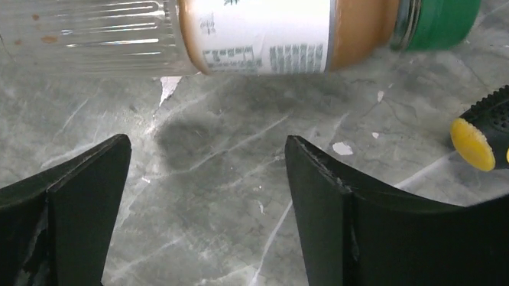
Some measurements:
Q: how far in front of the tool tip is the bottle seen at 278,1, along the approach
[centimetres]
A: 0.7 centimetres
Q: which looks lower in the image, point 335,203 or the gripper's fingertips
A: point 335,203
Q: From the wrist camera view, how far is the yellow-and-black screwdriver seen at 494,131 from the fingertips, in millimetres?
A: 107 millimetres
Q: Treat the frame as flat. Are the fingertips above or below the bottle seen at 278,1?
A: below
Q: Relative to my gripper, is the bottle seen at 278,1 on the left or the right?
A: right
